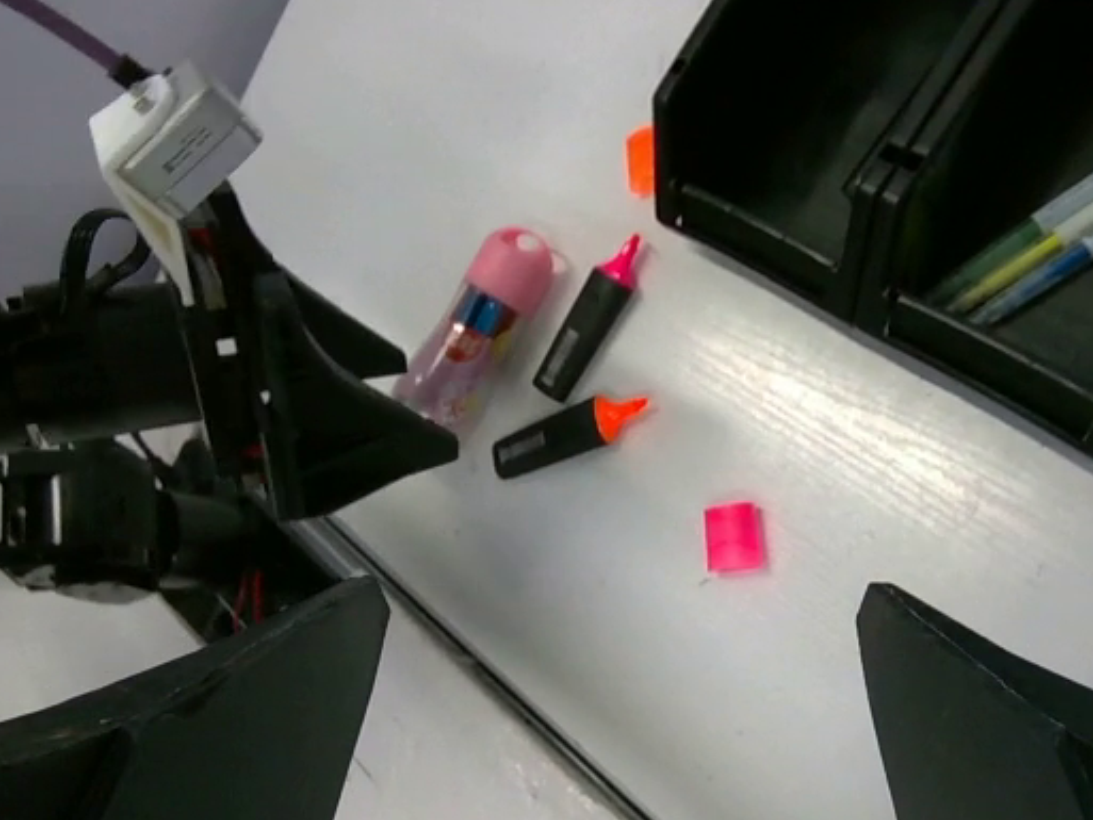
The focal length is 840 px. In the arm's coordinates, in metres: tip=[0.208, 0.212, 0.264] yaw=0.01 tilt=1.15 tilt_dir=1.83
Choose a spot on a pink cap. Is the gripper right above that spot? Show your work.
Pink cap: pixel (514, 265)
Spot straight below the gripper: (920, 644)
Gap right in the picture ≈ -0.192 m
Gap up in the picture ≈ 0.205 m
Picture right, in the arm's axes = (cos(yaw), sin(yaw)) = (cos(0.01), sin(0.01)) = (1.000, 0.010)
Picture up, in the arm's axes = (-sin(yaw), cos(yaw)) = (-0.010, 1.000)
Move = gap right × picture right + gap up × picture up = -0.192 × (1.000, 0.010) + 0.205 × (-0.010, 1.000) = (-0.194, 0.203) m
New position = tip + move = (0.208, 0.212) + (-0.194, 0.203) = (0.014, 0.415) m
Length of the move = √((-0.194)² + 0.203²) = 0.281 m
Lined up (within 0.02 m)? 0.281 ≥ 0.02, so no
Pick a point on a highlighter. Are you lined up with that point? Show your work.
Highlighter: pixel (591, 424)
Spot straight below the gripper: (920, 644)
Gap right in the picture ≈ -0.155 m
Gap up in the picture ≈ 0.115 m
Picture right, in the arm's axes = (cos(yaw), sin(yaw)) = (cos(0.01), sin(0.01)) = (1.000, 0.010)
Picture up, in the arm's axes = (-sin(yaw), cos(yaw)) = (-0.010, 1.000)
Move = gap right × picture right + gap up × picture up = -0.155 × (1.000, 0.010) + 0.115 × (-0.010, 1.000) = (-0.156, 0.113) m
New position = tip + move = (0.208, 0.212) + (-0.156, 0.113) = (0.052, 0.325) m
Length of the move = √((-0.156)² + 0.113²) = 0.193 m
Lined up (within 0.02 m)? 0.193 ≥ 0.02, so no
